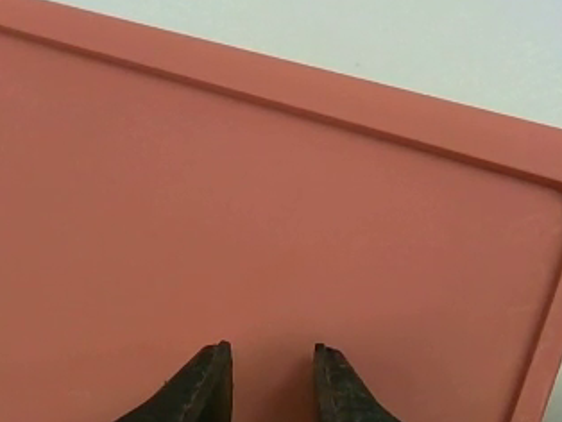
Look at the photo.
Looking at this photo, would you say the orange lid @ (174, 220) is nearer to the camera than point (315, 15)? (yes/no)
yes
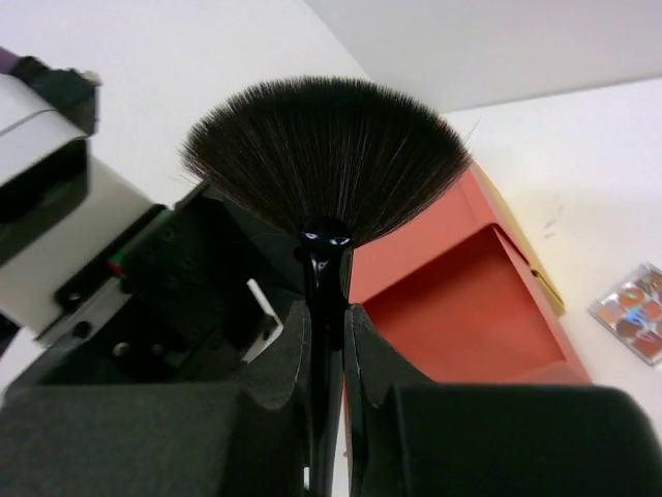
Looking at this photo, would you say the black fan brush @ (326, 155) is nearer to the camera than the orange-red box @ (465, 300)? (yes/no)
yes
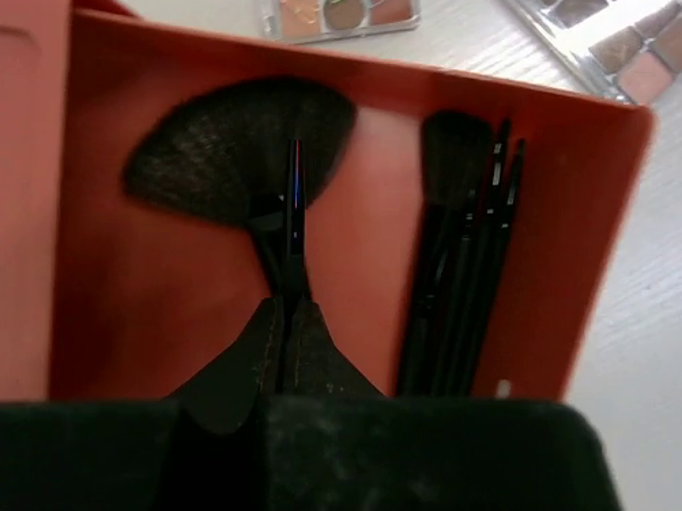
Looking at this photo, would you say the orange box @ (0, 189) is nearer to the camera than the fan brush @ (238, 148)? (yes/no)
yes
